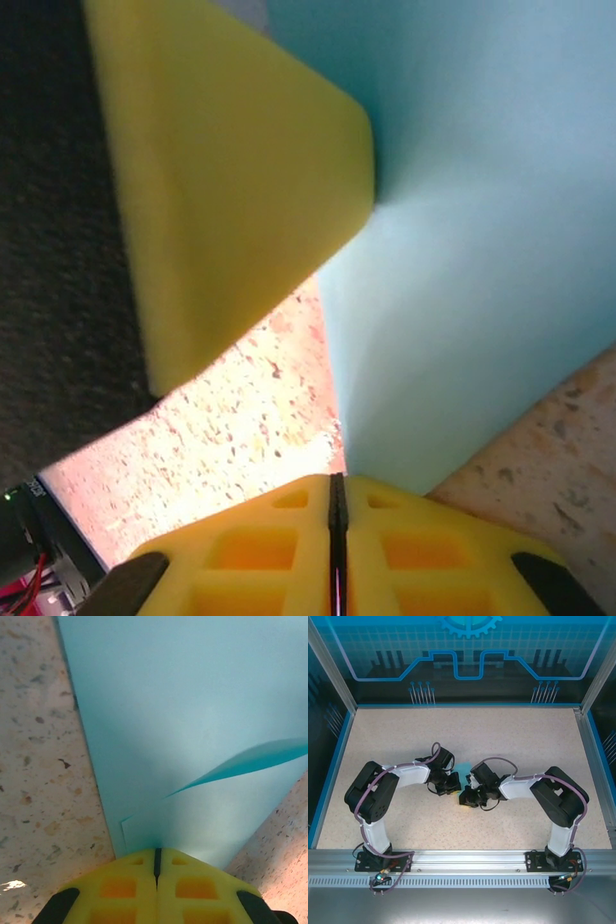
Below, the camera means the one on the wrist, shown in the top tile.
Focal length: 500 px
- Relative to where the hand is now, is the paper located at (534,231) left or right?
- right
